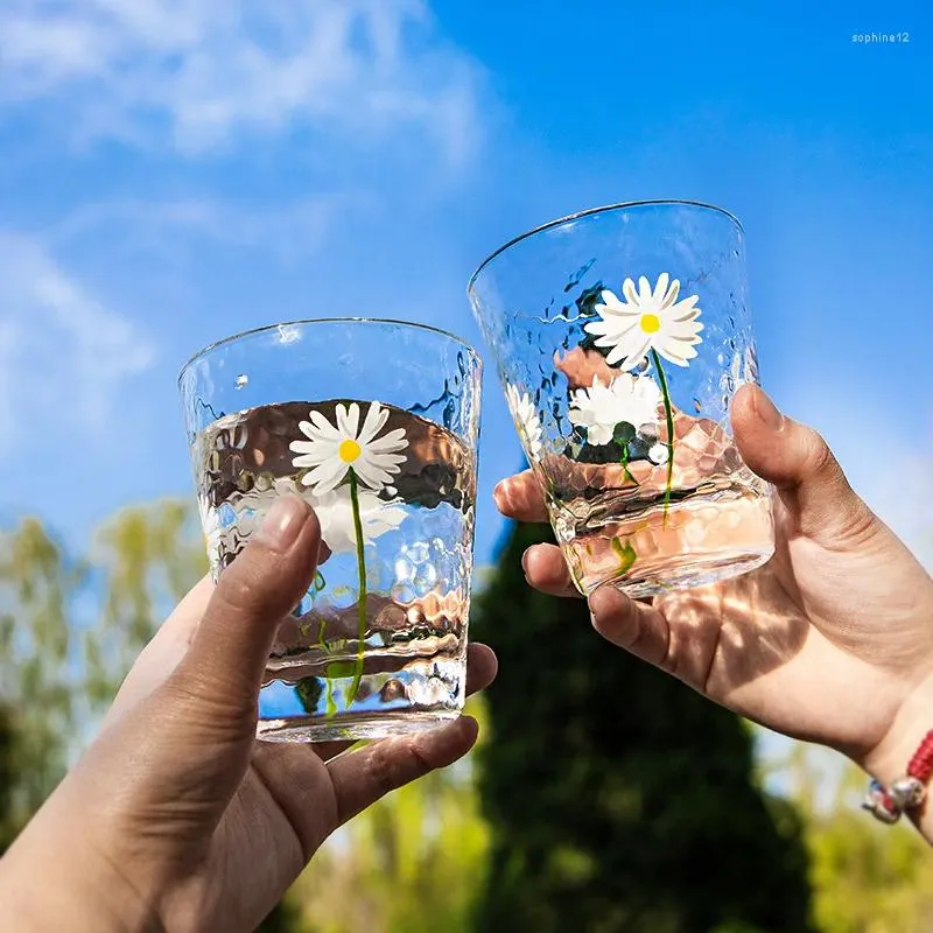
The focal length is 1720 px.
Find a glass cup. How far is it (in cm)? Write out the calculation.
Pixel: (364, 502)
Edges: (315, 323), (388, 732)
Apparent span = √((388 − 315)² + (732 − 323)²) = 415 px
True span ≈ 10.8 cm
Depth = focal length × true span ÷ apparent span = 1720 × 10.8 ÷ 415 = 44.8 cm
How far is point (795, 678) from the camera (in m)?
0.542
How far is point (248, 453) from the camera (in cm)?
44.4
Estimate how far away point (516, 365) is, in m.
0.488
